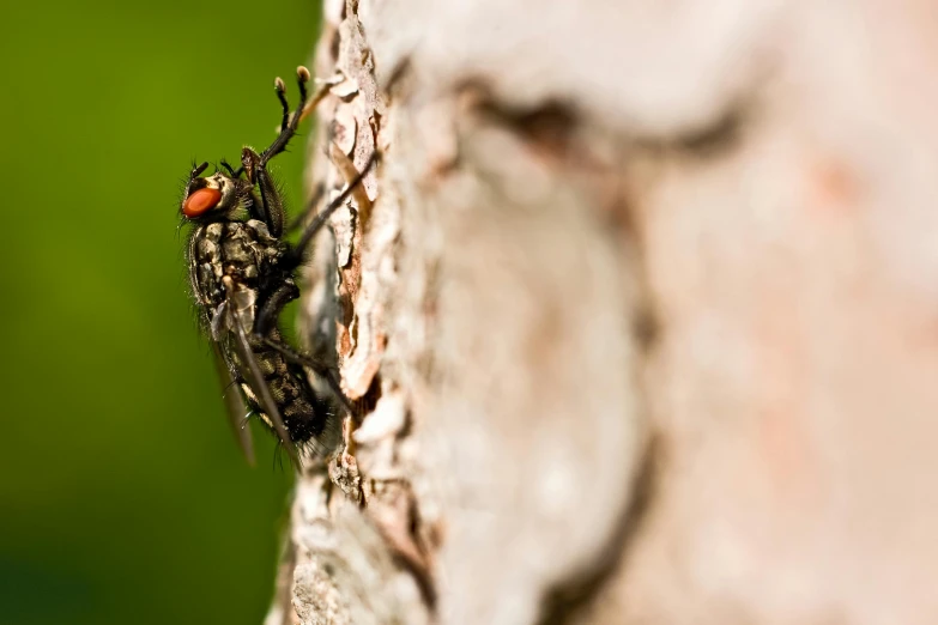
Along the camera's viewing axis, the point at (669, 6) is 34 millimeters out.
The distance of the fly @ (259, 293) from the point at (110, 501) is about 21 millimeters.
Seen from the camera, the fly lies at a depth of 53 millimeters.
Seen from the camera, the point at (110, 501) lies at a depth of 68 millimeters.
